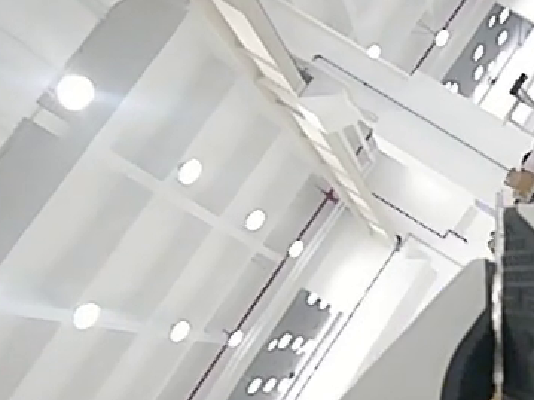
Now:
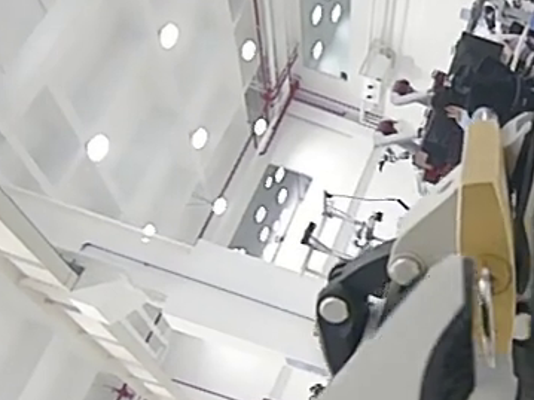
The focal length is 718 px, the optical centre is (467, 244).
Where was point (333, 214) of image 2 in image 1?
out of view
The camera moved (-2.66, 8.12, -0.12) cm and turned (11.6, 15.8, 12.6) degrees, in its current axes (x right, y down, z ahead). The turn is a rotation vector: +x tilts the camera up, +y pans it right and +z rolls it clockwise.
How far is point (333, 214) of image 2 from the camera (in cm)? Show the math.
In image 1: out of view, so can't triangulate
Depth: about 667.5 cm
